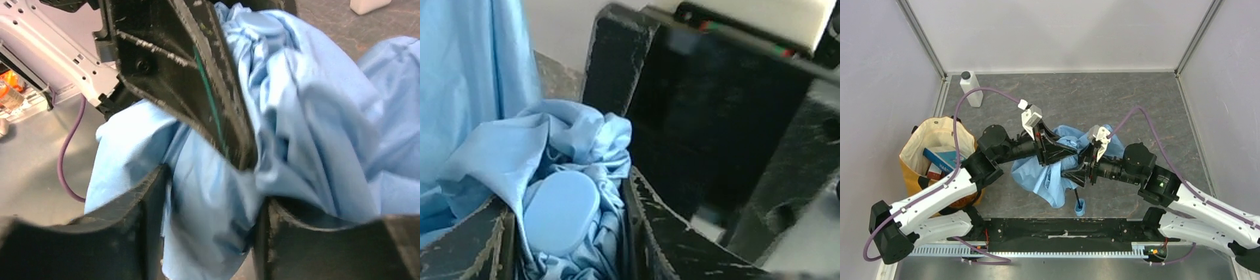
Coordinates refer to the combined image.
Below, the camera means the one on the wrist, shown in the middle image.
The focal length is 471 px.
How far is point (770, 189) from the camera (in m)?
0.15
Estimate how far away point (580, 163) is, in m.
0.12
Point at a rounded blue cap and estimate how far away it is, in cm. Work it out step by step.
Location: (560, 207)
Endpoints: (526, 214), (596, 214)
Apparent size = 596 - 526 = 70 px
Real size ~ 1.6 cm
Depth = focal length * real size / apparent size = 471 * 1.6 / 70 = 10.8 cm
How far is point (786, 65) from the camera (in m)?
0.15
